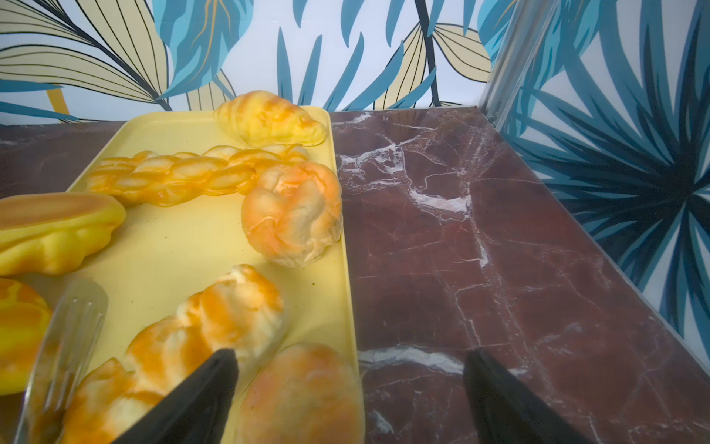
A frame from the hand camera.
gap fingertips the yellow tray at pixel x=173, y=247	8.0 inches
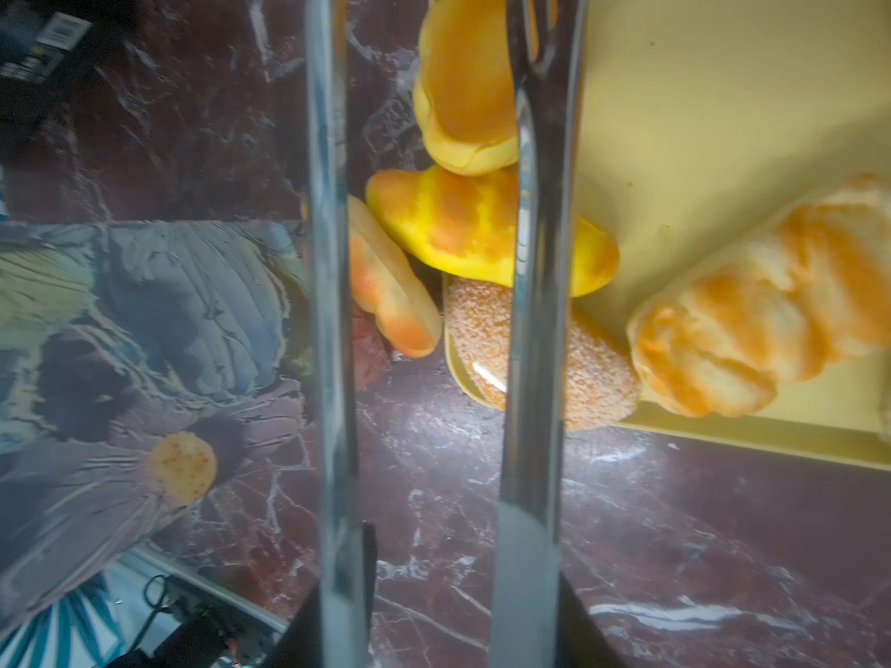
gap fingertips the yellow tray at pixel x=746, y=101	8.2 inches
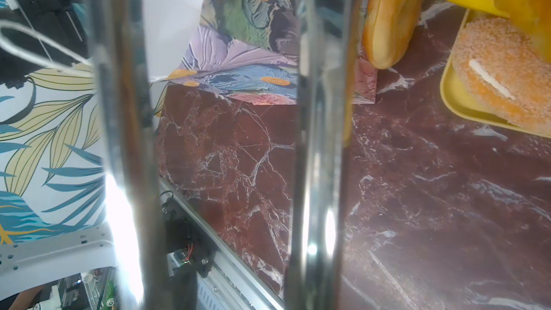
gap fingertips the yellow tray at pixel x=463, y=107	11.5 inches
